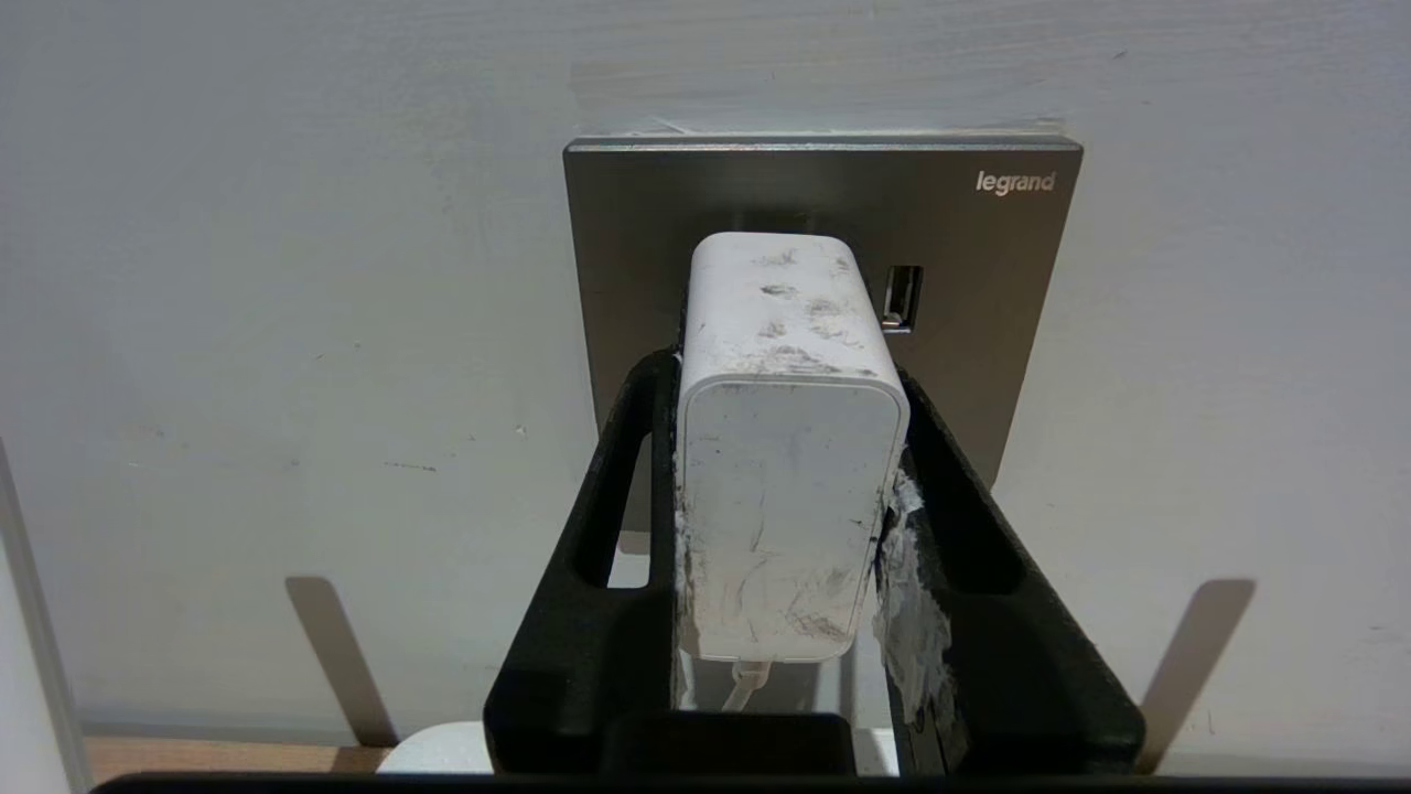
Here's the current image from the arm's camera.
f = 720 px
Let's figure out how wide the small white boxy adapter is. [cm] Roughly is fine.

3 cm.

Report the longest visible dimension of the small white boxy adapter.
a. 7 cm
b. 5 cm

a.

Compute the depth of the square grey metallic wall socket in camera coordinates.
a. 7 cm
b. 12 cm
c. 2 cm
d. 4 cm

b.

Tell me how far into the scene the small white boxy adapter sits, measured from the camera.
a. 5 cm
b. 9 cm
c. 2 cm
d. 1 cm

b.

